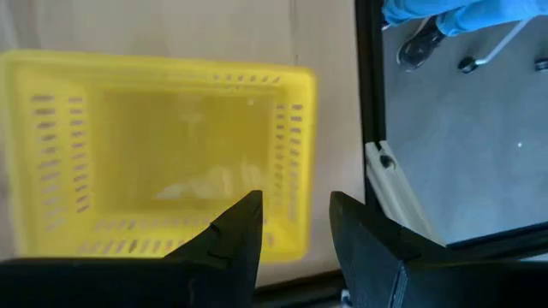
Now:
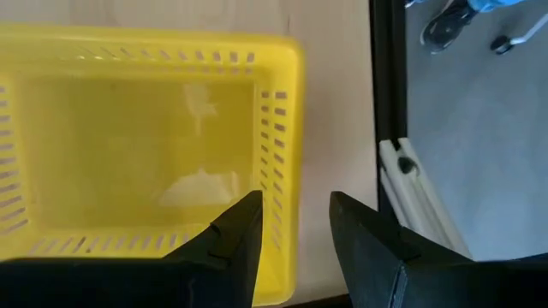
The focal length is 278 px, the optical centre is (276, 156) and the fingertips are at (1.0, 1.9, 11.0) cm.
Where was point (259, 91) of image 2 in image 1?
[274, 104]
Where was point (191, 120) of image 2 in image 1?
[219, 125]
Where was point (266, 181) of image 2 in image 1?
[282, 171]
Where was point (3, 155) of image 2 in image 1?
[77, 151]
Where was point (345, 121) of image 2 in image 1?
[338, 126]
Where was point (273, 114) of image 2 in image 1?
[288, 121]
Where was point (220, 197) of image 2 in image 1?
[241, 186]
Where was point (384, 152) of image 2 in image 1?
[369, 152]
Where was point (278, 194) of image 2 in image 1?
[293, 180]
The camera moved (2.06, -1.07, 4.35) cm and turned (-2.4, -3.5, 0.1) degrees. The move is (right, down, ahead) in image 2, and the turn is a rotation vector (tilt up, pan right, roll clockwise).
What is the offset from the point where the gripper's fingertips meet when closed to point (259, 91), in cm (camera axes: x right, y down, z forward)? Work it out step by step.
In image 1: (274, 104)
Lens distortion: small
Corrected for the turn = (274, 104) rotated by (2.4, 3.5, -0.1) degrees = (291, 92)
Disparity in x = 291 - 259 = 32 px
Pixels from centre = 291 - 276 = 15 px
Depth = (focal length × move right - pixels from centre × move ahead) / disparity = (278 × 2.06 - 15 × 4.35) / 32 = (572.68 - 65.25) / 32 = 507.43 / 32 = 15.9 cm
Right of the camera = (x - centre x) × depth / focal length = (259 - 276) × 15.9 / 278 = -1.0 cm
Down from the camera = (y - centre y) × depth / focal length = (91 - 156) × 15.9 / 278 = -3.7 cm
From the fingertips = (right, down, depth) - fingertips = (-1.0, -3.7, 15.9) - (1.0, 1.9, 11.0) = (-2.0, -5.6, 4.9) cm
Is that point where the fingertips would close? no
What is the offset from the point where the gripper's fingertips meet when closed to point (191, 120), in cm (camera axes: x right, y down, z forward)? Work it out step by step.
In image 1: (219, 125)
Lens distortion: small
Corrected for the turn = (219, 125) rotated by (2.4, 3.5, -0.1) degrees = (236, 114)
Disparity in x = 236 - 191 = 45 px
Pixels from centre = 236 - 276 = -40 px
Depth = (focal length × move right - pixels from centre × move ahead) / disparity = (278 × 2.06 - (-40) × 4.35) / 45 = (572.68 - (-174)) / 45 = 746.68 / 45 = 16.6 cm
Right of the camera = (x - centre x) × depth / focal length = (191 - 276) × 16.6 / 278 = -5.1 cm
Down from the camera = (y - centre y) × depth / focal length = (120 - 156) × 16.6 / 278 = -2.1 cm
From the fingertips = (right, down, depth) - fingertips = (-5.1, -2.1, 16.6) - (1.0, 1.9, 11.0) = (-6.1, -4.0, 5.6) cm
Is that point where the fingertips would close? no
